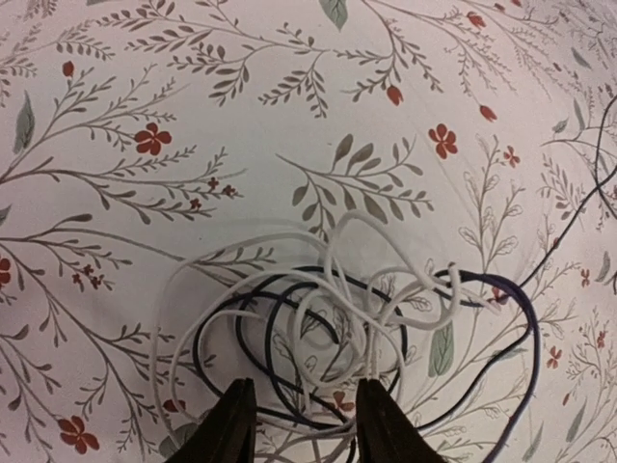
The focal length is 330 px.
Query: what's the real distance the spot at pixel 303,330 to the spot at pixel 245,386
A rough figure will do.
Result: 34 millimetres
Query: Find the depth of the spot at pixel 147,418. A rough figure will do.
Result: 102 millimetres
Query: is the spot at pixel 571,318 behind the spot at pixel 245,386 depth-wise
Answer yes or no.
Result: yes
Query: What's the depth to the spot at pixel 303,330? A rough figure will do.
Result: 118 millimetres
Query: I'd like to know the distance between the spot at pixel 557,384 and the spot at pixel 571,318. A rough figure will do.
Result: 39 millimetres
